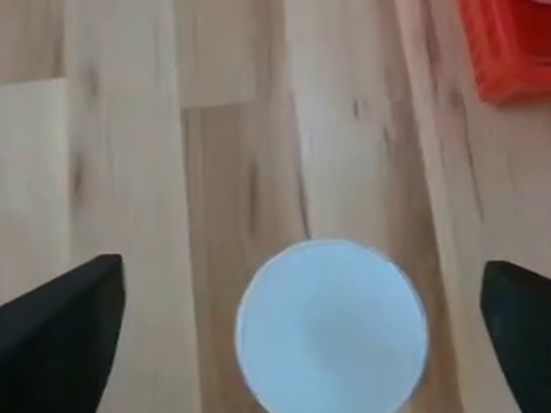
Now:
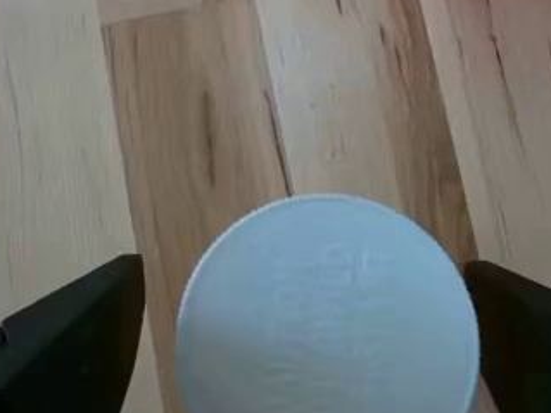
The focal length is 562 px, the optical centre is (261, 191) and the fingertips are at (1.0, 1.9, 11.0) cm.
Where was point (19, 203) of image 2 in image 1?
[107, 233]
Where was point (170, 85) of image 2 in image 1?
[227, 157]
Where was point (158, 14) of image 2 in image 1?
[222, 105]
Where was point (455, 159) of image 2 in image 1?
[433, 226]
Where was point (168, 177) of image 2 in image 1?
[220, 222]
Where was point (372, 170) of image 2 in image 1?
[370, 229]
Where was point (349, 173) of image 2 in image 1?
[353, 230]
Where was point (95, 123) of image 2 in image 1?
[170, 180]
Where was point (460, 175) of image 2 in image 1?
[436, 238]
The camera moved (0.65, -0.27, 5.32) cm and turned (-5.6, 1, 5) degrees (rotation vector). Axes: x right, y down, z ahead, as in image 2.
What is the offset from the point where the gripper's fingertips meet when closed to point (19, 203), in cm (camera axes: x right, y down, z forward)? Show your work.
In image 1: (107, 233)
Lens distortion: small
Corrected for the turn = (107, 233) rotated by (5.6, -1, -5) degrees = (99, 192)
Shift in x = 99 - 19 = 80 px
Pixels from centre = 99 - 261 = -162 px
Depth = (focal length * move right - pixels from centre * move ahead) / shift = (562 * 0.65 - (-162) * 5.32) / 80 = (365.3 - (-861.84)) / 80 = 1227.14 / 80 = 15.3 cm
Right of the camera = (x - centre x) * depth / focal length = (19 - 261) * 15.3 / 562 = -6.6 cm
Down from the camera = (y - centre y) * depth / focal length = (203 - 191) * 15.3 / 562 = 0.3 cm
From the fingertips = (right, down, depth) - fingertips = (-6.6, 0.3, 15.3) - (1.0, 1.9, 11.0) = (-7.6, -1.6, 4.3) cm
Is that point where the fingertips would close? no
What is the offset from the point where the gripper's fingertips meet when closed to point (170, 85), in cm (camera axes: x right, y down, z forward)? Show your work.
In image 1: (227, 157)
Lens distortion: small
Corrected for the turn = (227, 157) rotated by (5.6, -1, -5) degrees = (211, 105)
Shift in x = 211 - 170 = 41 px
Pixels from centre = 211 - 261 = -50 px
Depth = (focal length * move right - pixels from centre * move ahead) / shift = (562 * 0.65 - (-50) * 5.32) / 41 = (365.3 - (-266)) / 41 = 631.3 / 41 = 15.4 cm
Right of the camera = (x - centre x) * depth / focal length = (170 - 261) * 15.4 / 562 = -2.5 cm
Down from the camera = (y - centre y) * depth / focal length = (85 - 191) * 15.4 / 562 = -2.9 cm
From the fingertips = (right, down, depth) - fingertips = (-2.5, -2.9, 15.4) - (1.0, 1.9, 11.0) = (-3.5, -4.8, 4.4) cm
Is that point where the fingertips would close? no
